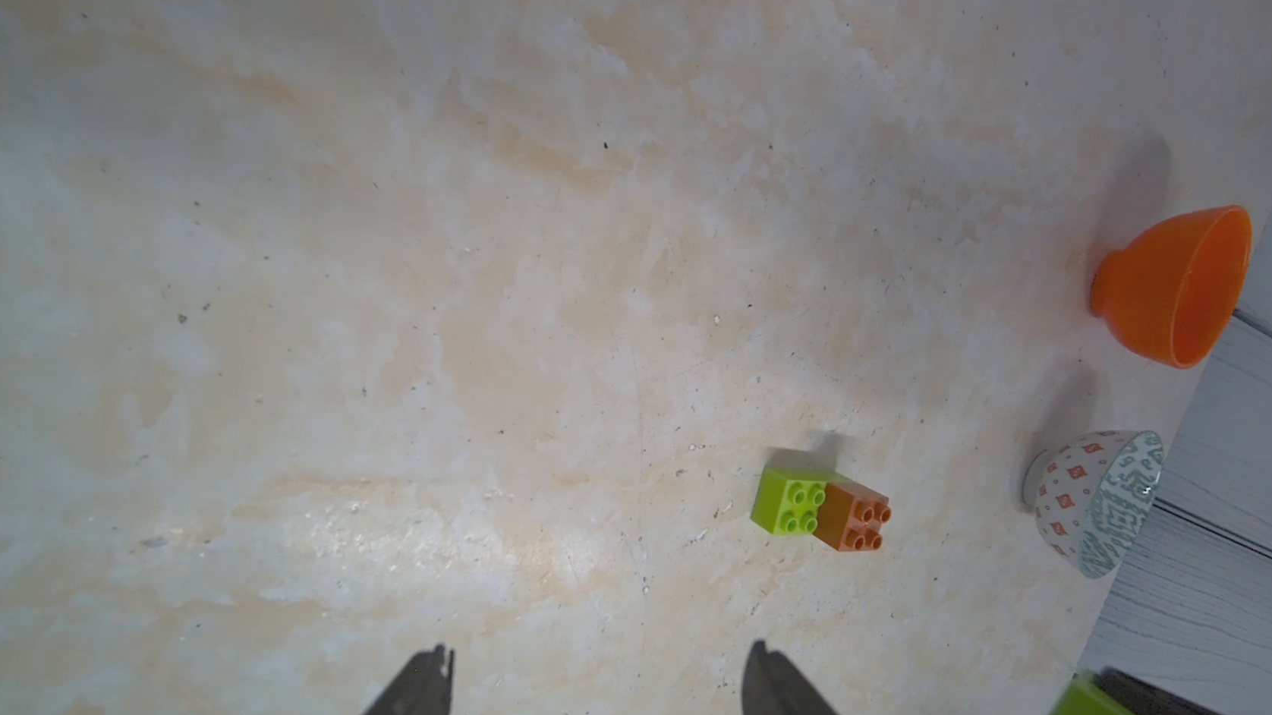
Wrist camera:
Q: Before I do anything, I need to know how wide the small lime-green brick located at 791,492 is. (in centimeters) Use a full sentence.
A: The physical width of the small lime-green brick located at 791,492 comes out to 3.5 centimeters.
